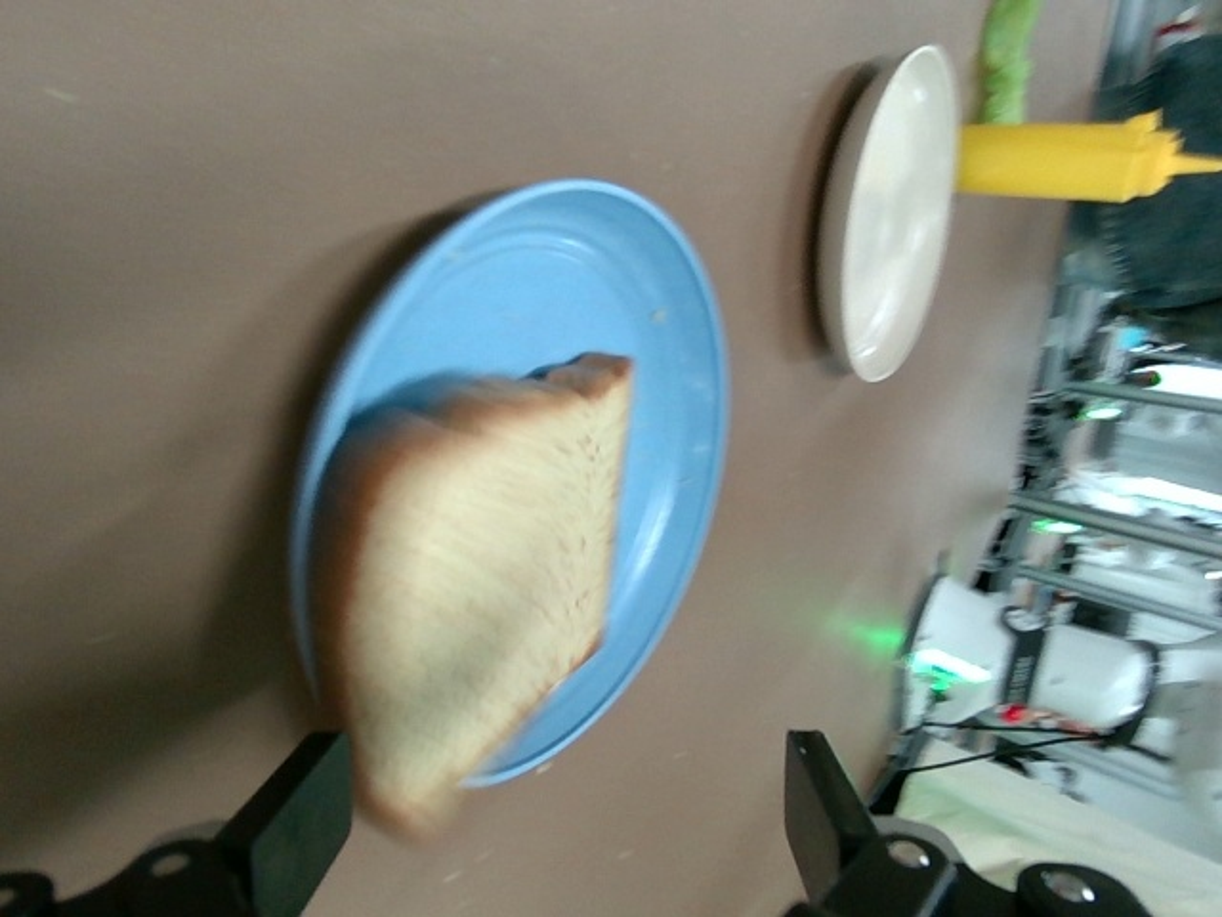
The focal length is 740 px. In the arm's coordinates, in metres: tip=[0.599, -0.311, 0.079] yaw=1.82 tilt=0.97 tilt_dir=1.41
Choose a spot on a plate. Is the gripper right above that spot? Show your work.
Plate: at (575, 266)
Going straight down, the gripper lands at: (438, 671)
Offset right in the picture ≈ 0.104 m
Offset up in the picture ≈ 0.083 m
Picture right, in the arm's axes = (cos(yaw), sin(yaw)) = (cos(1.82), sin(1.82)) = (-0.247, 0.969)
Picture up, in the arm's axes = (-sin(yaw), cos(yaw)) = (-0.969, -0.247)
Move = offset right · picture right + offset up · picture up = 0.104 · (-0.247, 0.969) + 0.083 · (-0.969, -0.247) = (-0.106, 0.080) m
Target = tip + move = (0.599, -0.311) + (-0.106, 0.080) = (0.493, -0.231) m
Distance to move = √((-0.106)² + 0.080²) = 0.133 m
Lined up (within 0.02 m)? 0.133 ≥ 0.02, so no
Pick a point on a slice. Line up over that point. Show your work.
Slice: at (478, 574)
Going straight down, the gripper lands at: (438, 671)
Offset right in the picture ≈ 0.020 m
Offset up in the picture ≈ 0.018 m
Picture right, in the arm's axes = (cos(yaw), sin(yaw)) = (cos(1.82), sin(1.82)) = (-0.247, 0.969)
Picture up, in the arm's axes = (-sin(yaw), cos(yaw)) = (-0.969, -0.247)
Move = offset right · picture right + offset up · picture up = 0.020 · (-0.247, 0.969) + 0.018 · (-0.969, -0.247) = (-0.022, 0.015) m
Target = tip + move = (0.599, -0.311) + (-0.022, 0.015) = (0.577, -0.296) m
Distance to move = √((-0.022)² + 0.015²) = 0.027 m
Already lined up (within 0.02 m)? 0.027 ≥ 0.02, so no
